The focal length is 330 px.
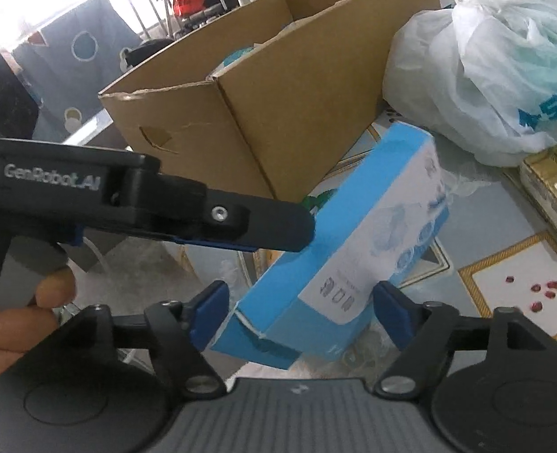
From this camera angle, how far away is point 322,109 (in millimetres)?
272

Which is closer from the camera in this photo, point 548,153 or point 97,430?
point 97,430

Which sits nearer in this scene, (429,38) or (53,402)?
(53,402)

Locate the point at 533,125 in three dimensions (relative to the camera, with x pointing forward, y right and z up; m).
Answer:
(0.170, 0.172, 0.066)

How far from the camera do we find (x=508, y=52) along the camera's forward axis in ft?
0.532

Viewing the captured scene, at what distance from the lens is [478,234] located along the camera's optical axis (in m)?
0.190

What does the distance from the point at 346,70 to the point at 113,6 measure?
255.3 cm

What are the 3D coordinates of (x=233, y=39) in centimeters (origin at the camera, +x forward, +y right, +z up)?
(50.3, -8.2, 31.7)

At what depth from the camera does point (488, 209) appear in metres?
0.199

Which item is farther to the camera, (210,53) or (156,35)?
(156,35)

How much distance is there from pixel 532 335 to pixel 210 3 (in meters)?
2.403

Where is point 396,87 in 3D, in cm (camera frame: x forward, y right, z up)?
(28.9, 11.3, 13.4)

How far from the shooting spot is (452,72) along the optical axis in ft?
0.697

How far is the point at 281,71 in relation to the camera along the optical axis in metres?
0.227

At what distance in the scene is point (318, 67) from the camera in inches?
9.95

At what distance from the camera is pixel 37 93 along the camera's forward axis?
1.647 metres

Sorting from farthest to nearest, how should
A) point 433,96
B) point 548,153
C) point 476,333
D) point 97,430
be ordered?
point 433,96 → point 548,153 → point 476,333 → point 97,430

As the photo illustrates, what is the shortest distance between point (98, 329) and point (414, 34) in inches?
13.30

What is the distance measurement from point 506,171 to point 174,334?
0.811 ft

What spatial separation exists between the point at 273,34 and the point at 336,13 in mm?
356

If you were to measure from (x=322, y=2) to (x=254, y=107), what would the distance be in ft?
1.431

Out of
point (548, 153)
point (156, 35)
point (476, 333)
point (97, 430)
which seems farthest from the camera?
point (156, 35)

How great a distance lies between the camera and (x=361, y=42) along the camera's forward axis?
10.99 inches
